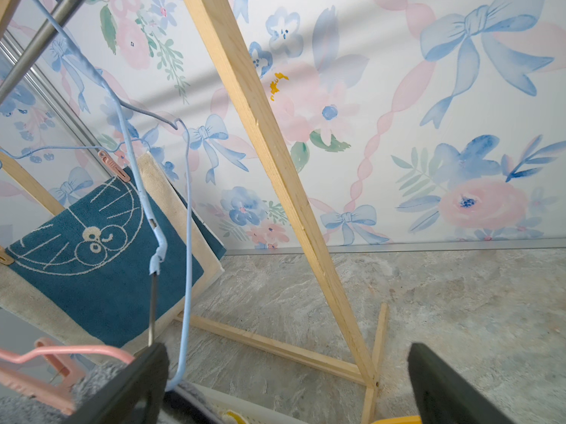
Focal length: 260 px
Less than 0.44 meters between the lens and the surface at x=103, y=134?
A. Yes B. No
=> B.
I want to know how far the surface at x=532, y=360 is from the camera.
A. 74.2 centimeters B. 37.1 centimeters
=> B.
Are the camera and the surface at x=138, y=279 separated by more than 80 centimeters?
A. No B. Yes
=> A.
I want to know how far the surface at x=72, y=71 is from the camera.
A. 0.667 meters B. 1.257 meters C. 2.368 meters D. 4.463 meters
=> A.
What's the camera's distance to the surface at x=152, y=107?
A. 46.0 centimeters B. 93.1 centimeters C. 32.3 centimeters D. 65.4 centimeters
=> D.
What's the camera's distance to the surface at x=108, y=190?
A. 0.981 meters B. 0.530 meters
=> B.
